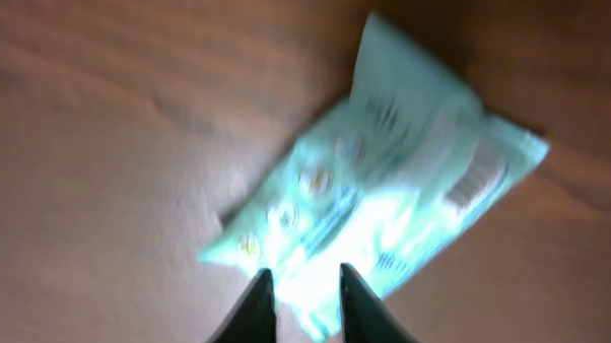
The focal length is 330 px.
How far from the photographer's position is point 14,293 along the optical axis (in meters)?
0.186

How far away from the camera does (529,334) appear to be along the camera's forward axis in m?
0.164

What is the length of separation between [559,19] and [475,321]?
13.6cm

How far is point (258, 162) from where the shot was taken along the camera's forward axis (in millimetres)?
147

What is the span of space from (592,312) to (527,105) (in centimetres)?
10.7

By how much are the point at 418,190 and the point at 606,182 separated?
80mm

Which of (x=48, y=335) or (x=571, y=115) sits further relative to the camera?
(x=48, y=335)

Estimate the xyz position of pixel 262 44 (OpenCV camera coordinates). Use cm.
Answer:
(-1.7, -5.1, 13.0)

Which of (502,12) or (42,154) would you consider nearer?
(502,12)

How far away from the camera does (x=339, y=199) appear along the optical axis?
0.136m

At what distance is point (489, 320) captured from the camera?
6.42 inches

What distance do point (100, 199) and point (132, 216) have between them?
0.017 meters

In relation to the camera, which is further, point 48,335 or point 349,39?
point 48,335

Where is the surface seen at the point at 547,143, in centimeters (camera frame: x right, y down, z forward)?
(9.7, -1.1, 13.4)

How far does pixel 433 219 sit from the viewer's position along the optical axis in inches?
5.24

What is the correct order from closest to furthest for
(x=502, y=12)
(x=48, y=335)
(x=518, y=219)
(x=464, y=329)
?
(x=502, y=12) < (x=518, y=219) < (x=464, y=329) < (x=48, y=335)

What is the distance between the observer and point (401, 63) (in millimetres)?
123

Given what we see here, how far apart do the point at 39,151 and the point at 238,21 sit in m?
0.116

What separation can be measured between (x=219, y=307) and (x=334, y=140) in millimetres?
112

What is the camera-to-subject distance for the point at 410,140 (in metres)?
0.127

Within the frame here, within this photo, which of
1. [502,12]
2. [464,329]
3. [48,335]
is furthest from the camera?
[48,335]

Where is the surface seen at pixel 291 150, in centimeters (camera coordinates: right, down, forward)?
(-0.6, -0.9, 14.2)

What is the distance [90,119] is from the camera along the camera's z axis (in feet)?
0.481
